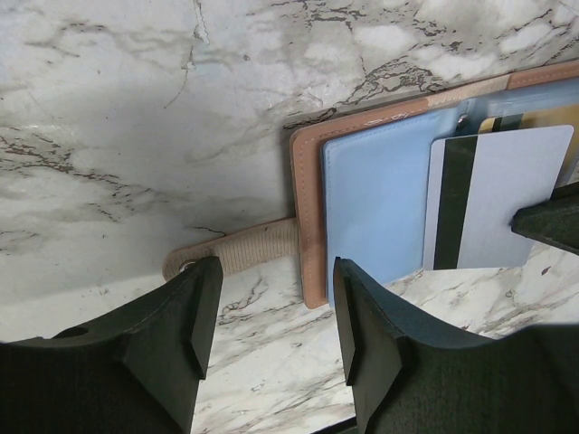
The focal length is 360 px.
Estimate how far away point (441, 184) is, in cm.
16.0
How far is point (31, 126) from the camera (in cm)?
10.1
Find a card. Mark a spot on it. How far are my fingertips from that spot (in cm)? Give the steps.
Where the fingertips would meet: at (276, 266), depth ≈ 14.9 cm
Card: at (485, 176), depth ≈ 15.9 cm
Ahead = object depth − fingertip depth = 15.9 − 14.9 = 1.0 cm
Right of the fingertips ≈ 9.4 cm
Down from the fingertips ≈ -3.9 cm
Distance = √(ahead² + right² + down²) = √(1.0² + 9.4² + (-3.9)²) = 10.2 cm
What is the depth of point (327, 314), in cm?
21.1
